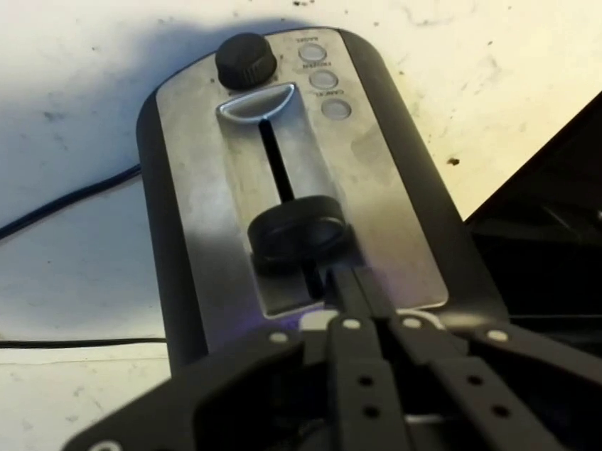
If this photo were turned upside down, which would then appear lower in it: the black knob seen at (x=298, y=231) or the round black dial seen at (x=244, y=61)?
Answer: the round black dial
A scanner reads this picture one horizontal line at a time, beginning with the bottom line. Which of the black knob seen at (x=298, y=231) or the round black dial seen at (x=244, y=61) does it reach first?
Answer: the black knob
